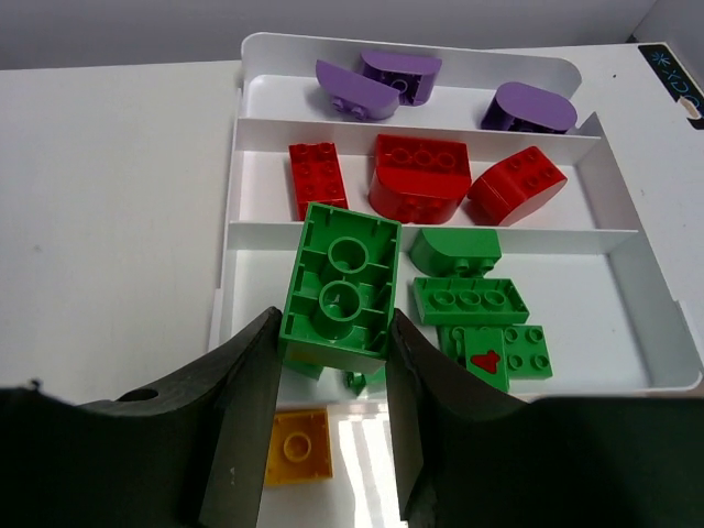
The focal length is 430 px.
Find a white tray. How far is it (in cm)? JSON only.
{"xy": [580, 263], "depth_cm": 30.0}
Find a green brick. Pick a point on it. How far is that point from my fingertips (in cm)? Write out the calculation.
Where the fingertips would meet: pixel (334, 318), depth ≈ 14.9 cm
Green brick: pixel (338, 310), depth ≈ 13.5 cm
Ahead = object depth − fingertip depth = 13.5 − 14.9 = -1.4 cm
Right of the fingertips ≈ 0.2 cm
Down from the fingertips ≈ -0.4 cm
Total distance = √(ahead² + right² + down²) = √((-1.4)² + 0.2² + (-0.4)²) = 1.5 cm
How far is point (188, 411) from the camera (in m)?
0.063
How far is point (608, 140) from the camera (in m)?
0.308
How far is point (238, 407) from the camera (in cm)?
8.4
